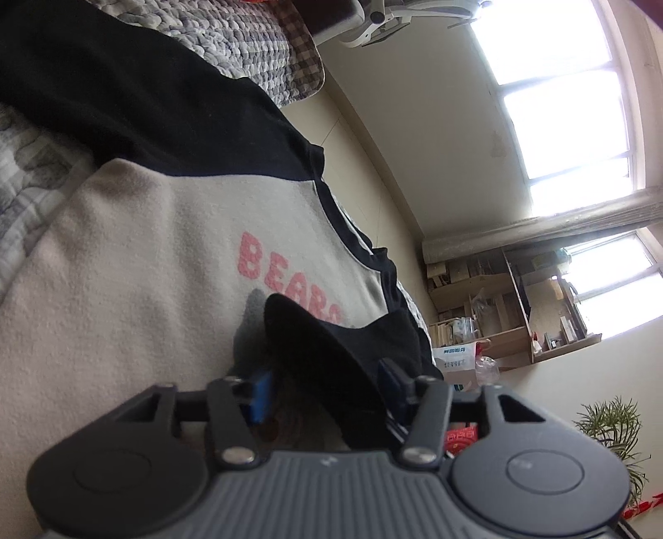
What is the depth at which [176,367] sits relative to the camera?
124 millimetres

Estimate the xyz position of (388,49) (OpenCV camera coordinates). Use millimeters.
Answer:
(395, -1588, 1543)

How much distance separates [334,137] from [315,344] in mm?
1777

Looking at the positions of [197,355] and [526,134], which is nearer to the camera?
[197,355]

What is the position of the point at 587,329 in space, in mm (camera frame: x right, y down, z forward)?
(1773, 257, 1562)

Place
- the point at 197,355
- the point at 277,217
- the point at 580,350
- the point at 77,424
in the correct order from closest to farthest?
the point at 77,424
the point at 197,355
the point at 277,217
the point at 580,350

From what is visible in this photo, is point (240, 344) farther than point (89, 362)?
Yes

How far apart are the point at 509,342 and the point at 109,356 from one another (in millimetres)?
2203

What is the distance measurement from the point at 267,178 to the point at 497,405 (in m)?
0.214

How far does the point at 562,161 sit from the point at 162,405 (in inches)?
110.07

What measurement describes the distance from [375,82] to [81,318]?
7.228 feet

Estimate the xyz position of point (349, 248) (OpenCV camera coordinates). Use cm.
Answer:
(2.0, -4.2, 29.3)

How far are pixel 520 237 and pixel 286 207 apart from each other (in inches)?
95.30

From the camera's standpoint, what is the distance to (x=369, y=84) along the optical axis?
1742mm

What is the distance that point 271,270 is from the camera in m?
0.195

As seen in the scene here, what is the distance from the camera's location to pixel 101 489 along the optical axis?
0.129ft

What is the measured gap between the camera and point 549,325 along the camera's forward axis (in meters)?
1.845

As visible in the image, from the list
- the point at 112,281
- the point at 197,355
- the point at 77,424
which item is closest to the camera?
the point at 77,424

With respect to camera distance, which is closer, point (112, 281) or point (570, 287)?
point (112, 281)

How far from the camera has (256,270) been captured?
0.603 ft

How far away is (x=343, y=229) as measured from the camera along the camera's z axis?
0.940 ft

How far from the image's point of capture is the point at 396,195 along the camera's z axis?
199.1 cm

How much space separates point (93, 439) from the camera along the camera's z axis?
0.052m
